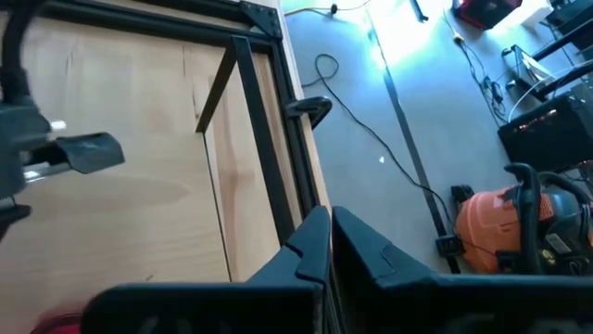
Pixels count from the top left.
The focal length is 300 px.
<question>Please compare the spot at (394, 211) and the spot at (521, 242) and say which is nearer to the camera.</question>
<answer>the spot at (521, 242)</answer>
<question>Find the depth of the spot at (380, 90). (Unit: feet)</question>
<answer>approximately 7 ft</answer>
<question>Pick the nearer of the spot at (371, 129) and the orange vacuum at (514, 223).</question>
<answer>the orange vacuum at (514, 223)</answer>
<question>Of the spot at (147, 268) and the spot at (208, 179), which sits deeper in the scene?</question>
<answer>the spot at (208, 179)</answer>
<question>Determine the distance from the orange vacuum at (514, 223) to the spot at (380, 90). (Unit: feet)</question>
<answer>approximately 4 ft</answer>
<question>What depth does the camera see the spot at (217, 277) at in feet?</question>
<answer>approximately 1 ft</answer>
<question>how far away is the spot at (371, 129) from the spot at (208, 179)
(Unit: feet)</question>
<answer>approximately 5 ft</answer>
